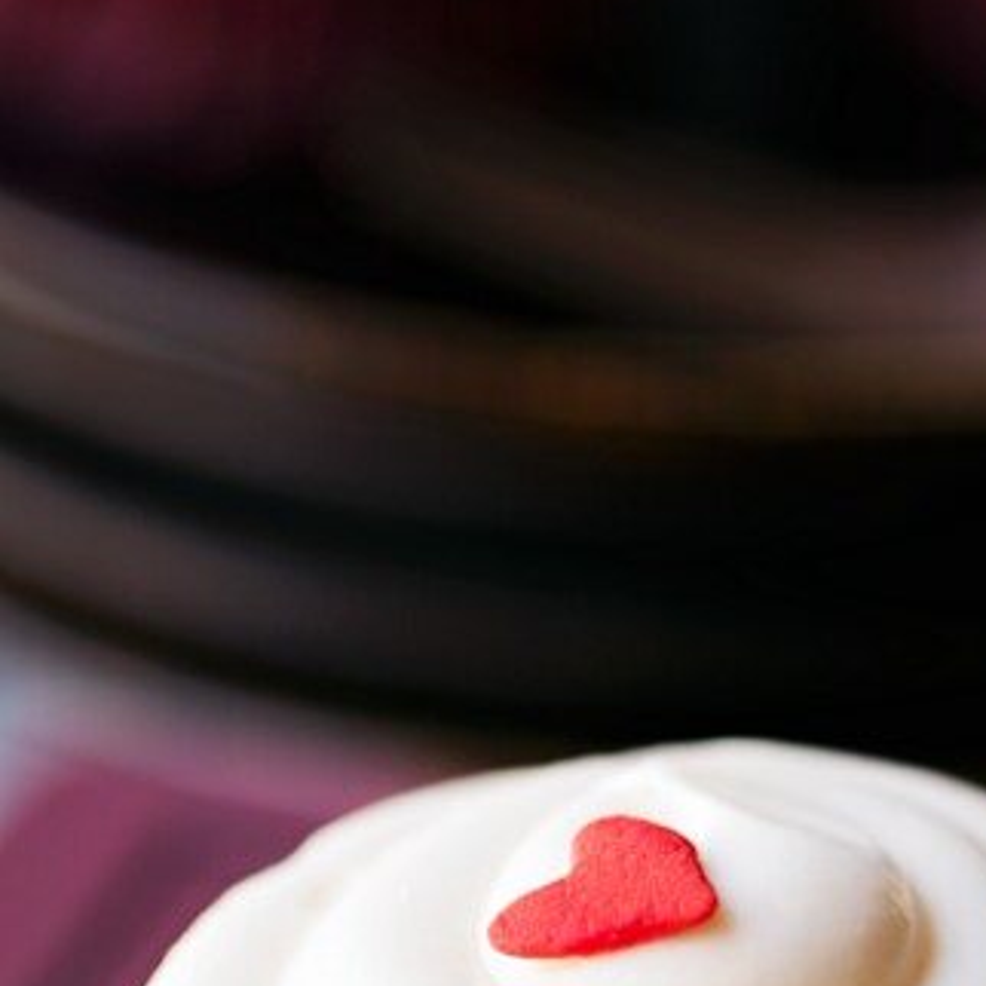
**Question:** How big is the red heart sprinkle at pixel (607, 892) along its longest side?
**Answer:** About 0.013 metres

